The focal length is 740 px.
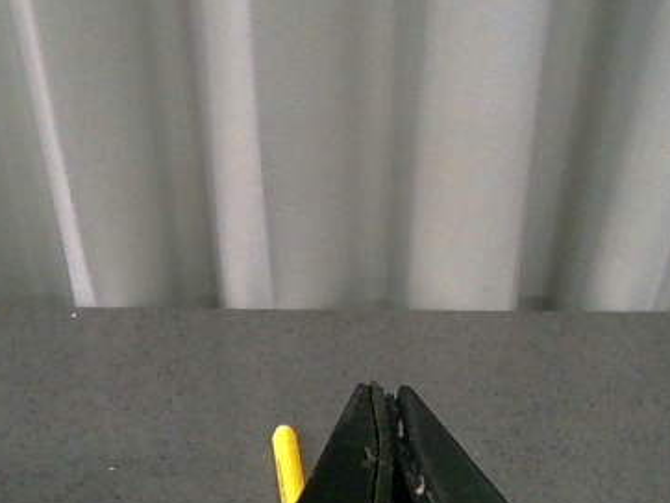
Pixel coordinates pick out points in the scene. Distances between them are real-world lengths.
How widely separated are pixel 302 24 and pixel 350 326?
241 mm

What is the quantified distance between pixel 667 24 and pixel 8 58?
1.580 ft

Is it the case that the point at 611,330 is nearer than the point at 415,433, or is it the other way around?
the point at 415,433

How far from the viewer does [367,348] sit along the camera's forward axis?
580mm

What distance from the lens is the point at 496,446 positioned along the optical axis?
0.489m

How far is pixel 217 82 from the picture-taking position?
52.8 centimetres

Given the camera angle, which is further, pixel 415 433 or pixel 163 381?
pixel 163 381

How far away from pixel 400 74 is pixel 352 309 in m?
0.199

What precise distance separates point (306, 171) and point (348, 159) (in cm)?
3.9

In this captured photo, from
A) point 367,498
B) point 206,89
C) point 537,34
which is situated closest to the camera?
point 367,498

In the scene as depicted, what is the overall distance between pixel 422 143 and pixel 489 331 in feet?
0.527

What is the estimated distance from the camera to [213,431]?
0.500 metres

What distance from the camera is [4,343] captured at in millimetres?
582

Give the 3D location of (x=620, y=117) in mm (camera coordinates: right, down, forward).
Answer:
(217, -102, 564)

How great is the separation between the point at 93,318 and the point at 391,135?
0.289 meters

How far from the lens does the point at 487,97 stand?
53.2cm

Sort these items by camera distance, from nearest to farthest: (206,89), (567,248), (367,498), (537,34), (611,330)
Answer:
(367,498) → (537,34) → (206,89) → (611,330) → (567,248)

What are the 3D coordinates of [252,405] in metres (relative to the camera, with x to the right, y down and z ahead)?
(-0.058, 0.109, 0.522)

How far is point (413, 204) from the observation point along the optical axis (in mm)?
604

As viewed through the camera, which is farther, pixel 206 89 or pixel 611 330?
pixel 611 330

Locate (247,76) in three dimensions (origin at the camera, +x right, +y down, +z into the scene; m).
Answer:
(-0.061, -0.122, 0.510)

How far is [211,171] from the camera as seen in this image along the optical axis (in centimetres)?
57.8

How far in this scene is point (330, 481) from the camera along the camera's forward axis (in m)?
0.077
